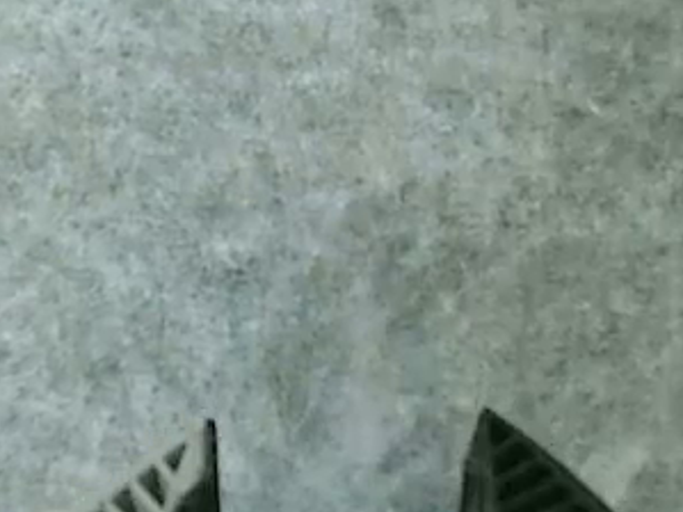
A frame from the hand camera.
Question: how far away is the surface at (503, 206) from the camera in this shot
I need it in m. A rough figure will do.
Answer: Around 0.15 m.

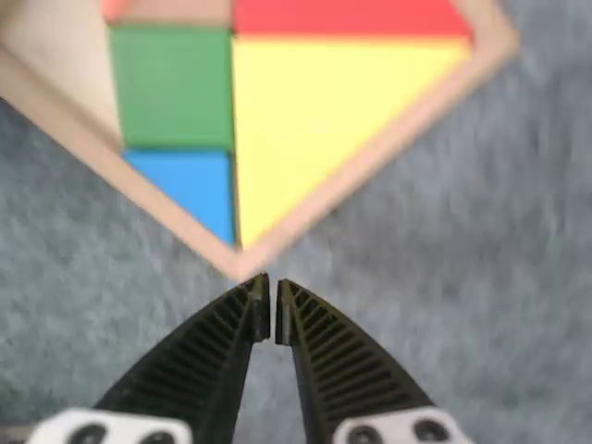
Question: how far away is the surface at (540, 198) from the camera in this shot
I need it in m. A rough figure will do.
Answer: Around 0.15 m.

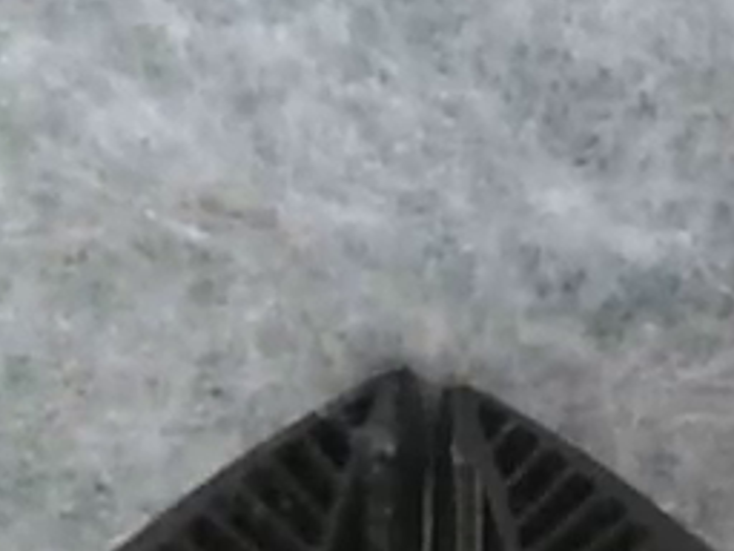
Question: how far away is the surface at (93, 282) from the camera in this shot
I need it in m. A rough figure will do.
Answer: Around 0.12 m.

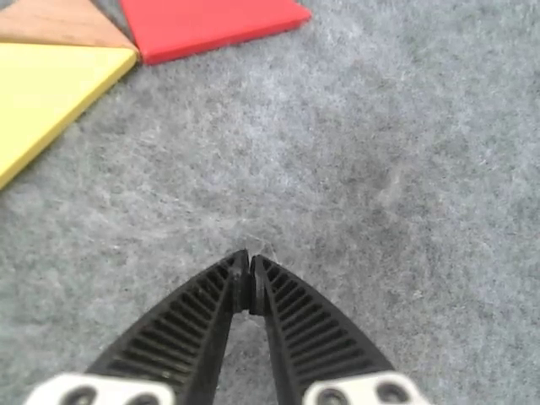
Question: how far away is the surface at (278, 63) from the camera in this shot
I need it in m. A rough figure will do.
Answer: Around 0.15 m.

